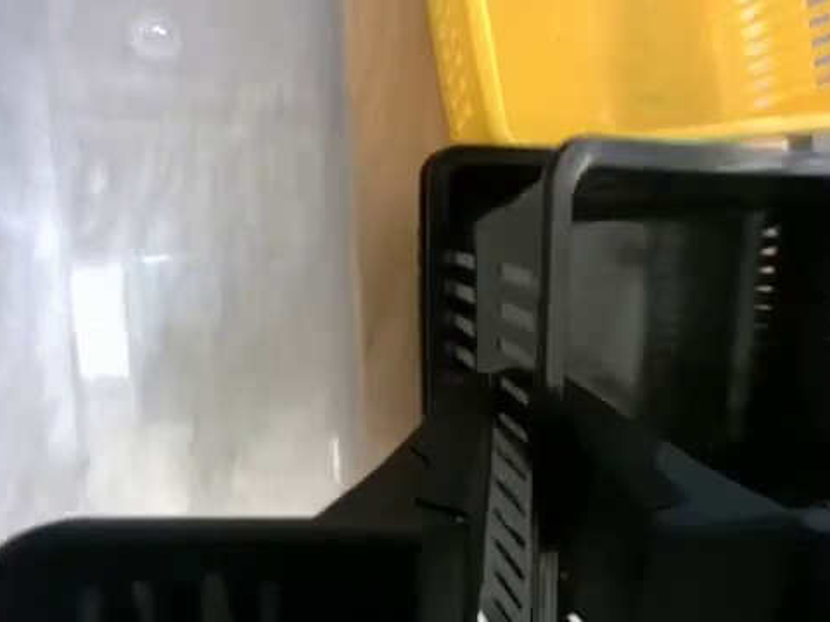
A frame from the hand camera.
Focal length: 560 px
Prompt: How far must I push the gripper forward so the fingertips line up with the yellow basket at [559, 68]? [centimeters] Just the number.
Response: 16.1

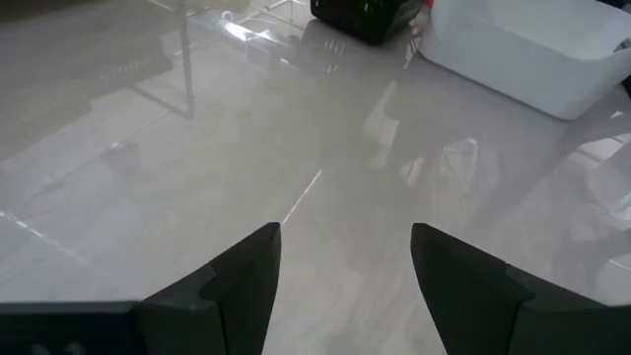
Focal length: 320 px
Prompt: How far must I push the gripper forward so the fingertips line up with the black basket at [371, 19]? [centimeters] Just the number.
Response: 26.3

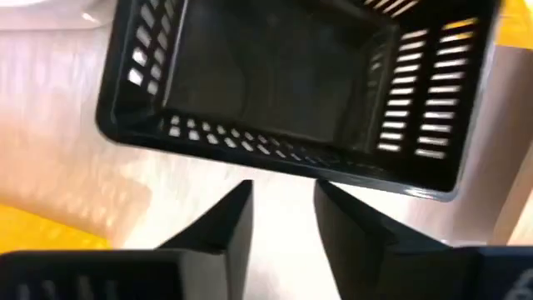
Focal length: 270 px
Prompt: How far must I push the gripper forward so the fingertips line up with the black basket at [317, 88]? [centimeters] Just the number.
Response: 7.8

